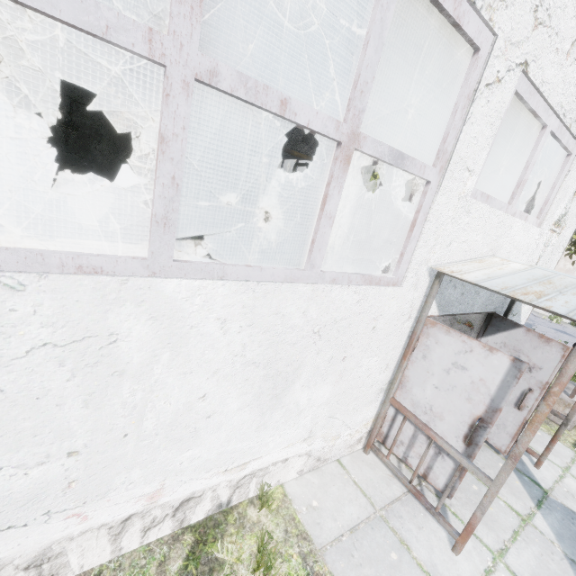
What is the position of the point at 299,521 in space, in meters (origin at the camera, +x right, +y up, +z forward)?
(0.13, -2.65, 3.27)

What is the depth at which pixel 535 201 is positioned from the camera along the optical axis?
6344 millimetres

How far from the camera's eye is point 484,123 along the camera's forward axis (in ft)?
9.96

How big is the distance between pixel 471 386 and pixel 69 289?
14.0 feet

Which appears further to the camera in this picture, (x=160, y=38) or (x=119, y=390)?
(x=119, y=390)

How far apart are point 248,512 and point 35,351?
2855 millimetres

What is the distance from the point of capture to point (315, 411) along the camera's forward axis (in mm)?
3426

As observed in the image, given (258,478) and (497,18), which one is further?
(258,478)

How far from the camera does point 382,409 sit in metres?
4.17

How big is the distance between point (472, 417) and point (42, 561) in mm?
4482

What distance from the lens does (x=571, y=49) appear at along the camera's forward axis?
11.0ft

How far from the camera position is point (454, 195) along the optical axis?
128 inches

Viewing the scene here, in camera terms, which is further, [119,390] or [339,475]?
[339,475]

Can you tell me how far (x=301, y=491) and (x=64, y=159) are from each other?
18841 millimetres

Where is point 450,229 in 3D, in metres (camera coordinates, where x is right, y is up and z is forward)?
(1.95, 0.71, 3.46)

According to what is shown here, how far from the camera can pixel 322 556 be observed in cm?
300

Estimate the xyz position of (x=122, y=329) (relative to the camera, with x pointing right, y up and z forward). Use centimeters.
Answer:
(-107, -27, 187)

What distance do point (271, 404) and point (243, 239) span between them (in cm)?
918

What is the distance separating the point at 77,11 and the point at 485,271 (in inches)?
162

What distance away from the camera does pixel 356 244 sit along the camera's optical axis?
34.4 ft

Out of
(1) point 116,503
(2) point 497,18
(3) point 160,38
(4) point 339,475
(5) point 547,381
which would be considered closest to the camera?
(3) point 160,38

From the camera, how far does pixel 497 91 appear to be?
9.66 ft

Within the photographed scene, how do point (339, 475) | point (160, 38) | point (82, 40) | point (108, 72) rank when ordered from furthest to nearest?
point (108, 72) → point (82, 40) → point (339, 475) → point (160, 38)
